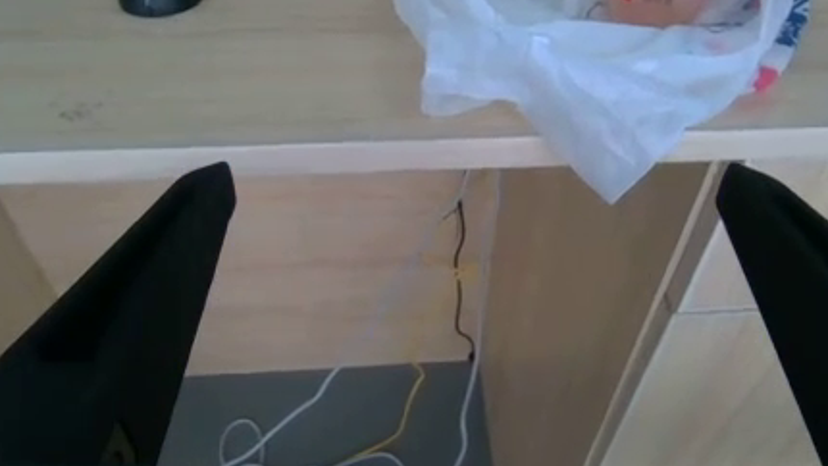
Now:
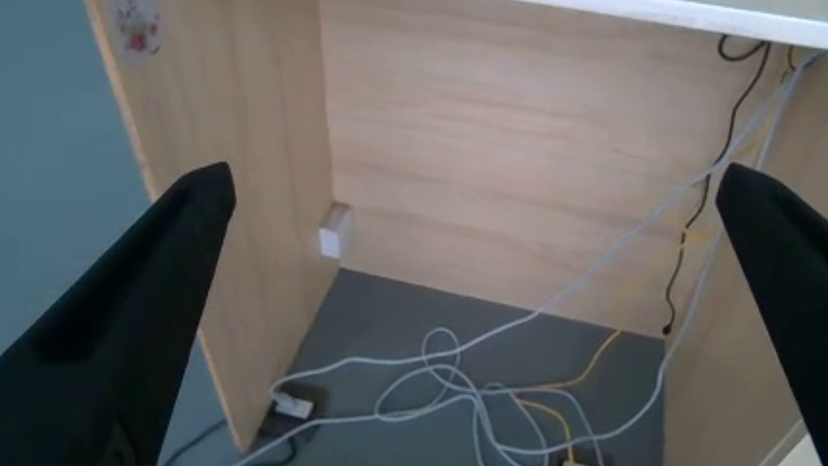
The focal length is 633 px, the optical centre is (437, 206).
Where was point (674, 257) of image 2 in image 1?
[453, 287]
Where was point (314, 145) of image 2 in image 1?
[2, 270]
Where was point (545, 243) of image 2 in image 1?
[323, 302]
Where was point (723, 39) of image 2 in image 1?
hidden
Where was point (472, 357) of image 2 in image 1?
[278, 444]
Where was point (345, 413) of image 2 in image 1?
out of view
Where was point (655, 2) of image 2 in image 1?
[144, 156]
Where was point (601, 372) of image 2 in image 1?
[418, 418]
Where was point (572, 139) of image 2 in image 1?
[308, 195]
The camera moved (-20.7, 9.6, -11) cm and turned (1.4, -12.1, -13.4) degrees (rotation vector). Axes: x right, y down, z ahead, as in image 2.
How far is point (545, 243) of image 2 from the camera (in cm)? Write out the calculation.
In image 1: (323, 302)
Lens distortion: small
With the camera's turn undone = (323, 302) rotated by (-1.4, 12.1, 13.4) degrees = (436, 303)
Shift in x = 436 − 545 = -109 px
Pixels from centre = 436 − 437 = -1 px
Depth = (focal length × move right − pixels from centre × move ahead) ÷ shift = (633 × (-20.7) − (-1) × (-11)) ÷ (-109) = (-13103.1 − 11) ÷ (-109) = -13114.1 ÷ (-109) = 120.3 cm
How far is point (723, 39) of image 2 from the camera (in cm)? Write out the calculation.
In image 1: hidden, so can't triangulate
Depth by eye ≈ 87.5 cm
